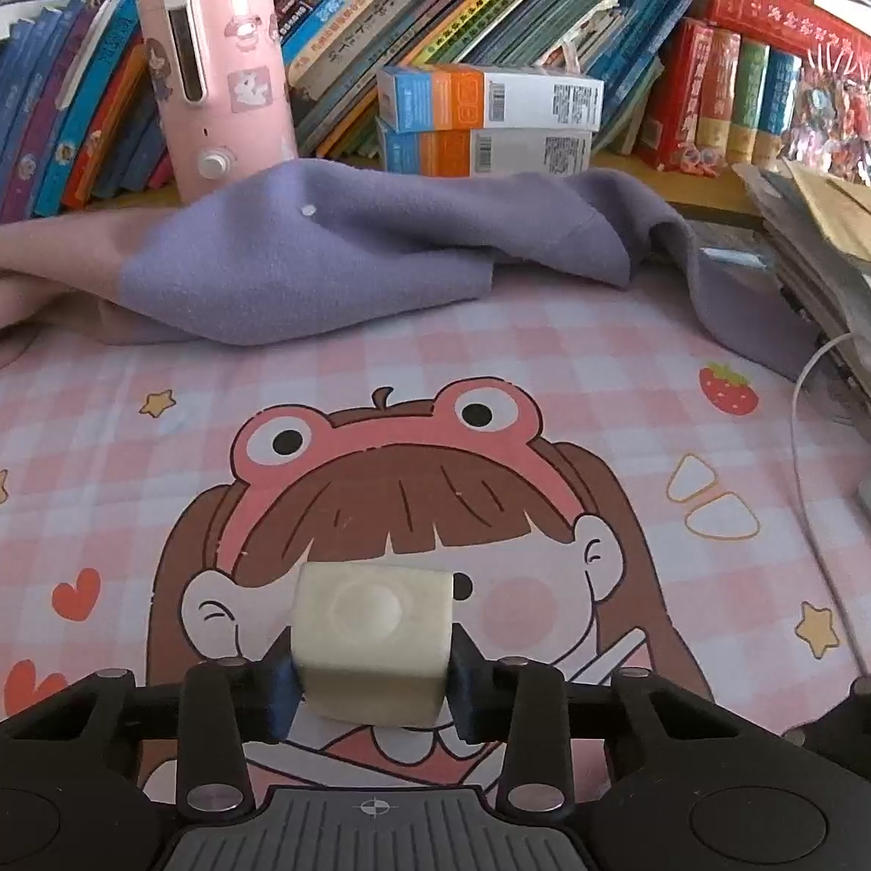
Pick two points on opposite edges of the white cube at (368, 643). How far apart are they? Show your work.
Physical size ≈ 3.7 cm
Edges: (290, 638), (450, 650)
Size in pixels = sqrt((450 - 290)^2 + (650 - 638)^2) = 160 px
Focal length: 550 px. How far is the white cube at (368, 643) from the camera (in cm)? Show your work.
Depth = focal length * physical size / size in pixels = 550 * 3.7 / 160 = 12.7 cm
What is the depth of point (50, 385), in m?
0.278
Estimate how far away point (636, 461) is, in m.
0.220
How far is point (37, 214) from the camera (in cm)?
35.1
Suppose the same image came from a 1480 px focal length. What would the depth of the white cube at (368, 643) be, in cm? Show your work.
Depth = focal length * physical size / size in pixels = 1480 * 3.7 / 160 = 34.2 cm
